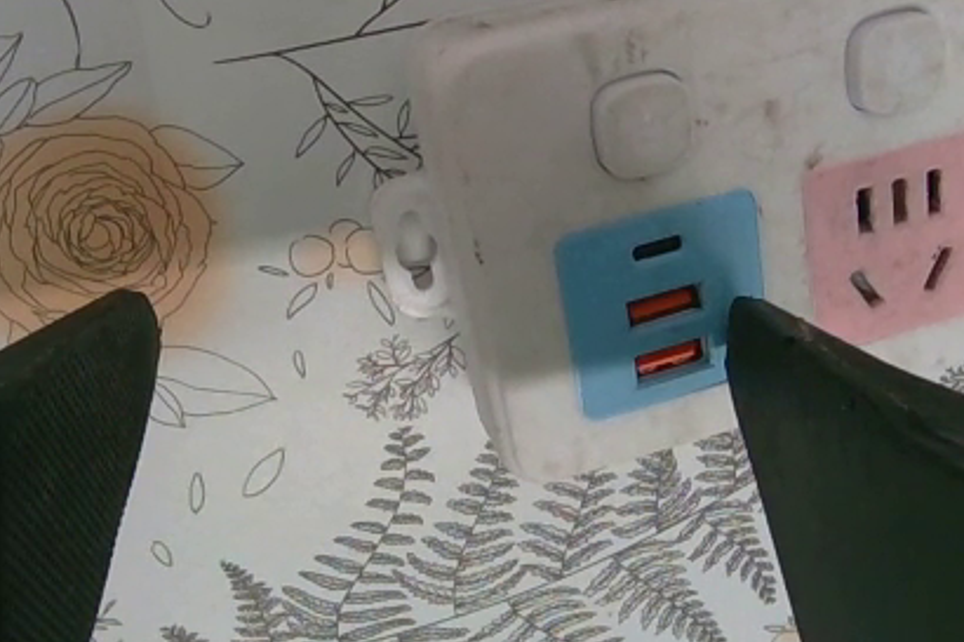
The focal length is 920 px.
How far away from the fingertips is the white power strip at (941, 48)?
9.0 cm
